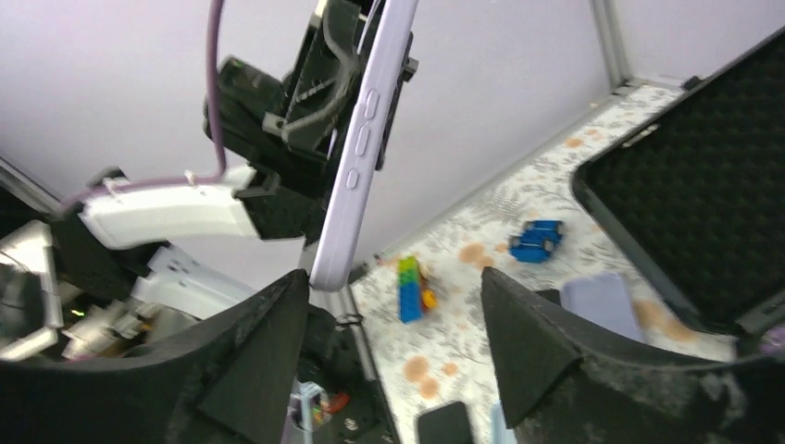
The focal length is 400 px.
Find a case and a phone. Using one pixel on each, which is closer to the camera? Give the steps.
Case: at (679, 190), depth ≈ 42.2 cm
Phone: at (333, 263), depth ≈ 13.3 cm
Depths: 13.3 < 42.2
Closer: phone
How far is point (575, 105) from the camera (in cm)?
87.1
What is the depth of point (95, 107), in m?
0.63
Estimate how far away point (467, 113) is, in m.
0.81
